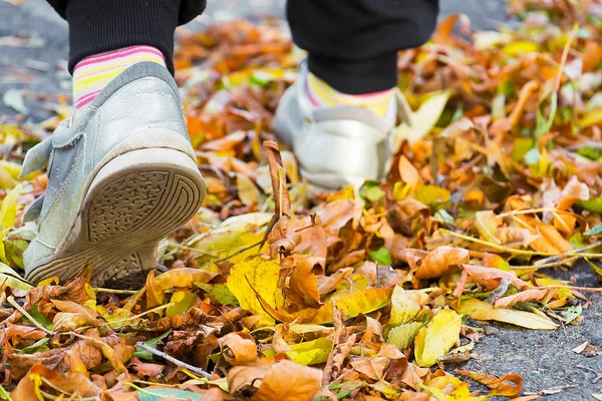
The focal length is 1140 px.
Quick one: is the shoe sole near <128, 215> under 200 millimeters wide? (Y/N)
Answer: Y
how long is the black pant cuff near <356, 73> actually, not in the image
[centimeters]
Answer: Approx. 9 centimeters
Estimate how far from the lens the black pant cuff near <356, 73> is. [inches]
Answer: Approx. 47 inches
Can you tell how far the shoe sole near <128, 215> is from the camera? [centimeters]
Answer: Approx. 83 centimeters
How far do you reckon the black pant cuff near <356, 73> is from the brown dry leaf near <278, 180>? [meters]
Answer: Approx. 0.34 meters
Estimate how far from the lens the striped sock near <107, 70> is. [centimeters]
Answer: Approx. 90 centimeters
